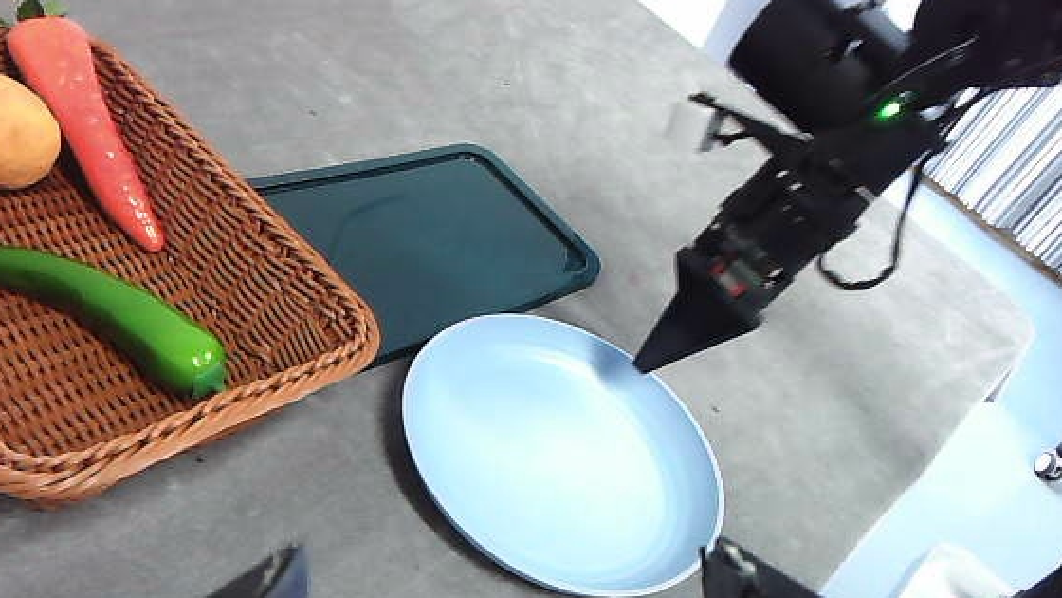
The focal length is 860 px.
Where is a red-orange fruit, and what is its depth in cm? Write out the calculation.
Position in the image: (88, 112)
Endpoints: (36, 20), (160, 248)
Size in pixels = √((160 − 36)² + (248 − 20)²) = 260 px
True size ≈ 13.9 cm
Distance from the camera = focal length × true size / size in pixels = 860 × 13.9 / 260 = 46.0 cm
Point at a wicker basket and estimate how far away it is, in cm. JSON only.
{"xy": [277, 378], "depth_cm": 38.3}
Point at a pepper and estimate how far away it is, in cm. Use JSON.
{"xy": [80, 299], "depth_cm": 40.7}
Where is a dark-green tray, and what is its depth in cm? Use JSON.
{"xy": [429, 223], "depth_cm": 61.3}
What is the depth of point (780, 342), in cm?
69.3
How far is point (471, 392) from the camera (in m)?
0.52
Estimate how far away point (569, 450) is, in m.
0.52
